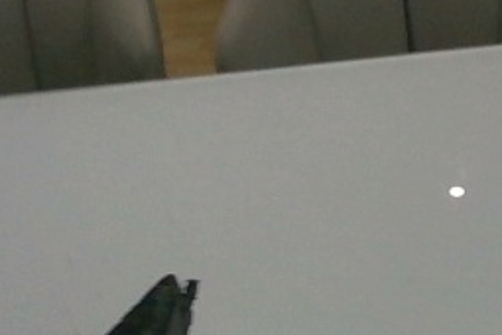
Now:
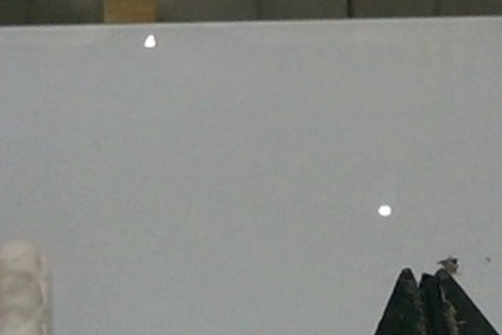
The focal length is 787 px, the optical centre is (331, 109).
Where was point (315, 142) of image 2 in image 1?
[387, 201]
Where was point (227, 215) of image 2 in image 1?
[305, 293]
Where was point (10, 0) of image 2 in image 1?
[74, 56]
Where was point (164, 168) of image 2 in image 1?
[239, 241]
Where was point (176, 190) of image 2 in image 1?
[252, 266]
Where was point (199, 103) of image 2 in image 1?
[267, 162]
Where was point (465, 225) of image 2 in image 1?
out of view
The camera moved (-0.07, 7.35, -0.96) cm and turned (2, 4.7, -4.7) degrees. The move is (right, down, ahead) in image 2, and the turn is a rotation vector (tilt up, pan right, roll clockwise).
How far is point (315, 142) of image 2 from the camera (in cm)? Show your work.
In image 1: (387, 201)
Lens distortion: small
Without the rotation = (387, 201) rotated by (-2, -4.7, 4.7) degrees = (314, 230)
Parallax in y = 230 − 142 = 88 px
Pixels from centre = 230 − 109 = 121 px
Depth = (focal length × move down − pixels from centre × move ahead) / parallax = (787 × 7.35 − 121 × (-0.96)) / 88 = (5784.45 − (-116.16)) / 88 = 5900.61 / 88 = 67.1 cm
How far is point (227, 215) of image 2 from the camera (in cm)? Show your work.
In image 1: (305, 293)
Lens distortion: small
Without the rotation = (305, 293) rotated by (-2, -4.7, 4.7) degrees = (223, 318)
Parallax in y = 318 − 215 = 103 px
Pixels from centre = 318 − 109 = 209 px
Depth = (focal length × move down − pixels from centre × move ahead) / parallax = (787 × 7.35 − 209 × (-0.96)) / 103 = (5784.45 − (-200.64)) / 103 = 5985.09 / 103 = 58.1 cm
